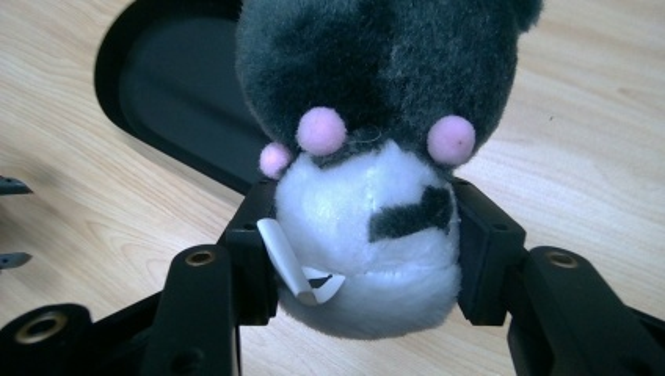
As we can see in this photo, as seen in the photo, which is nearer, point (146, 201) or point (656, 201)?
point (656, 201)

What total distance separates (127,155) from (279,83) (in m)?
0.301

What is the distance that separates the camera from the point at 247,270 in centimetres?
7.9

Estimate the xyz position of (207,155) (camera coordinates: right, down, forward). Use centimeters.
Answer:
(-10.9, -2.9, 30.1)

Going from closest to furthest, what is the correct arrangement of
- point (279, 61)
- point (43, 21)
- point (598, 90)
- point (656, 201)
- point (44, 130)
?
point (279, 61) → point (656, 201) → point (598, 90) → point (44, 130) → point (43, 21)

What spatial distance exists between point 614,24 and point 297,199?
315mm

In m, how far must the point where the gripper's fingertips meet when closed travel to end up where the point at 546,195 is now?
0.197

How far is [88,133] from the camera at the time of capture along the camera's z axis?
1.088ft

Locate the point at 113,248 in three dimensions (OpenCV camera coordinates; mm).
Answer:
(-193, 53, 301)

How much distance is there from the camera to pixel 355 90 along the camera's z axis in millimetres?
72

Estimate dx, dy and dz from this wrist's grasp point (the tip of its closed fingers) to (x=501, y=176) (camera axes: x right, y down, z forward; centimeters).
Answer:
(11.8, -1.8, 14.0)

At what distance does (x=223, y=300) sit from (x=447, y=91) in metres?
0.060

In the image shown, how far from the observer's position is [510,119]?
25.9cm

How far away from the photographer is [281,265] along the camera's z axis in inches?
2.99

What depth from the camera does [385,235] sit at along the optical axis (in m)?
0.074

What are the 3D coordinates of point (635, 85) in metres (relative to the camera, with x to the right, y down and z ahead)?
(0.224, -0.076, 0.248)

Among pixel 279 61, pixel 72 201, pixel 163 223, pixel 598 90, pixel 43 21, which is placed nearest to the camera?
pixel 279 61

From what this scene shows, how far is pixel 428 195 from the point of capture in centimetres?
7.7

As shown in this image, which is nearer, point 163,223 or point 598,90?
point 598,90

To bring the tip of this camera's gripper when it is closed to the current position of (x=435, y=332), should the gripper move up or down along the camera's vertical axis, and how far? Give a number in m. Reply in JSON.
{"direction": "down", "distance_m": 0.094}

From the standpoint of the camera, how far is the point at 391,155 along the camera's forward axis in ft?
0.247

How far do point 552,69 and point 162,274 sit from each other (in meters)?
0.357

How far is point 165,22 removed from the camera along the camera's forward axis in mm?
338

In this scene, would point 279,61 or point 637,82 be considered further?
point 637,82

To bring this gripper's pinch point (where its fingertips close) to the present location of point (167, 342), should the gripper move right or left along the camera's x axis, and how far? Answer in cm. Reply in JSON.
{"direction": "left", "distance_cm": 3.4}

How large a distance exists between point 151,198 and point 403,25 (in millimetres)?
298

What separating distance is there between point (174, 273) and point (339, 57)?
0.055m
